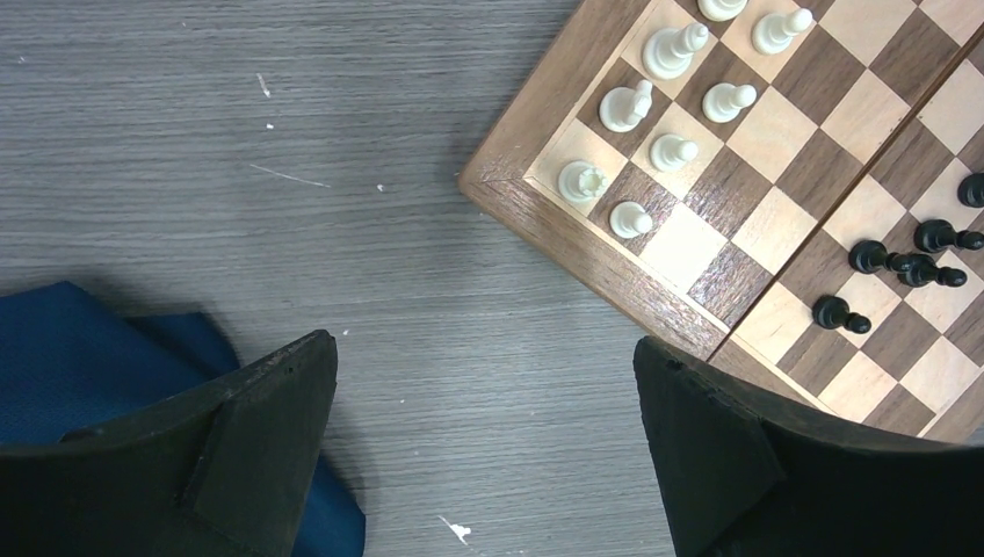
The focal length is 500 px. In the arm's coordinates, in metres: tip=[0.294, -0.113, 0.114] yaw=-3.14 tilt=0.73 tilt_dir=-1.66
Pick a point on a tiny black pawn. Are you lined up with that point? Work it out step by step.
Tiny black pawn: at (831, 310)
Spot straight below the gripper: (469, 287)
Gap right in the image ≈ 0.163 m
Gap up in the image ≈ -0.006 m
Image right, in the arm's axes = (cos(yaw), sin(yaw)) = (cos(-3.14), sin(-3.14)) = (-1.000, -0.002)
Image up, in the arm's axes = (-sin(yaw), cos(yaw)) = (0.002, -1.000)
Move = gap right × image right + gap up × image up = 0.163 × (-1.000, -0.002) + (-0.006) × (0.002, -1.000) = (-0.163, 0.006) m
Target = tip + move = (0.294, -0.113) + (-0.163, 0.006) = (0.131, -0.107) m
Length of the move = √((-0.163)² + 0.006²) = 0.163 m
Lined up (within 0.02 m)? 0.163 ≥ 0.02, so no
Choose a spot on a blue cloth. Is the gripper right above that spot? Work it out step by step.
Blue cloth: at (93, 364)
Spot straight below the gripper: (469, 287)
Gap right in the image ≈ -0.152 m
Gap up in the image ≈ -0.023 m
Image right, in the arm's axes = (cos(yaw), sin(yaw)) = (cos(-3.14), sin(-3.14)) = (-1.000, -0.002)
Image up, in the arm's axes = (-sin(yaw), cos(yaw)) = (0.002, -1.000)
Move = gap right × image right + gap up × image up = -0.152 × (-1.000, -0.002) + (-0.023) × (0.002, -1.000) = (0.152, 0.023) m
Target = tip + move = (0.294, -0.113) + (0.152, 0.023) = (0.446, -0.090) m
Length of the move = √(0.152² + 0.023²) = 0.154 m
Lined up (within 0.02 m)? 0.154 ≥ 0.02, so no
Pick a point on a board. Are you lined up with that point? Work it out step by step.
Board: at (739, 209)
Spot straight below the gripper: (469, 287)
Gap right in the image ≈ 0.119 m
Gap up in the image ≈ 0.039 m
Image right, in the arm's axes = (cos(yaw), sin(yaw)) = (cos(-3.14), sin(-3.14)) = (-1.000, -0.002)
Image up, in the arm's axes = (-sin(yaw), cos(yaw)) = (0.002, -1.000)
Move = gap right × image right + gap up × image up = 0.119 × (-1.000, -0.002) + 0.039 × (0.002, -1.000) = (-0.119, -0.039) m
Target = tip + move = (0.294, -0.113) + (-0.119, -0.039) = (0.175, -0.152) m
Length of the move = √((-0.119)² + (-0.039)²) = 0.125 m
Lined up (within 0.02 m)? 0.125 ≥ 0.02, so no
